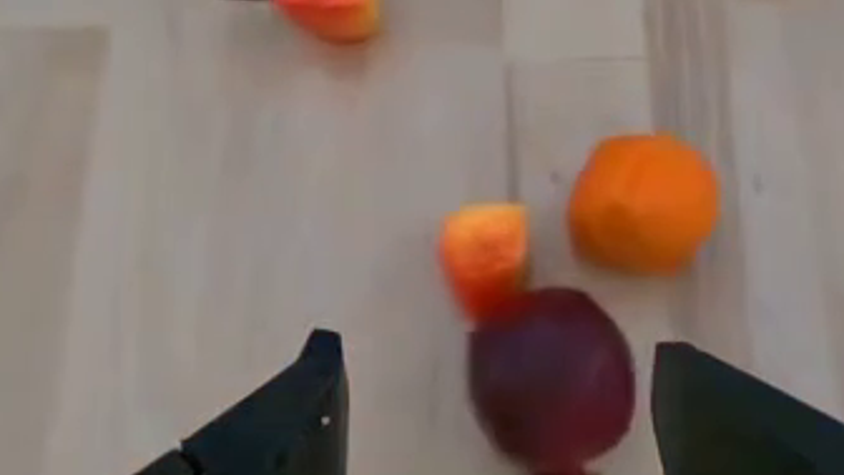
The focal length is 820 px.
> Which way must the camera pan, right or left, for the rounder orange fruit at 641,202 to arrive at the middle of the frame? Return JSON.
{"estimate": "right"}
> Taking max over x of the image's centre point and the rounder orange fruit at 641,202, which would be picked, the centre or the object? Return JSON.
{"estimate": "the object"}
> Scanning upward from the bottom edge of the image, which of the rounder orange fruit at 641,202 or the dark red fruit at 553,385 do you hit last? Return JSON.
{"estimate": "the rounder orange fruit"}
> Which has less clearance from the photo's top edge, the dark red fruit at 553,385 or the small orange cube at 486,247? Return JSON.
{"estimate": "the small orange cube"}
